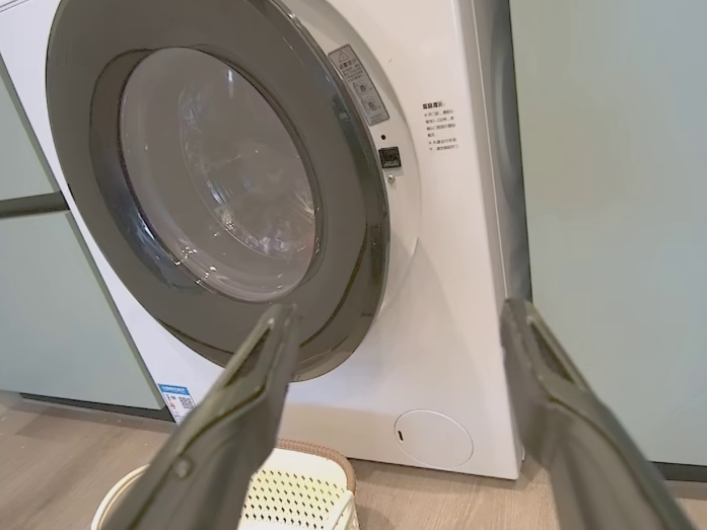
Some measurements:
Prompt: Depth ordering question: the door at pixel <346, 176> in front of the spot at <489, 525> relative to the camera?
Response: Yes

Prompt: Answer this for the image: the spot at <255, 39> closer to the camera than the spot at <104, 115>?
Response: Yes

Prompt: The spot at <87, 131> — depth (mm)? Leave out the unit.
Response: 636

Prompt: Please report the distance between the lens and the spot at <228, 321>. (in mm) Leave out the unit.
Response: 693

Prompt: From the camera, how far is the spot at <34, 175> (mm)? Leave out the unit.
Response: 754

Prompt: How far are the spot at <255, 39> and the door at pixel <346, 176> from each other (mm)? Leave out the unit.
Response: 152

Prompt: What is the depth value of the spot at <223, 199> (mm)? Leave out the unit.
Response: 660

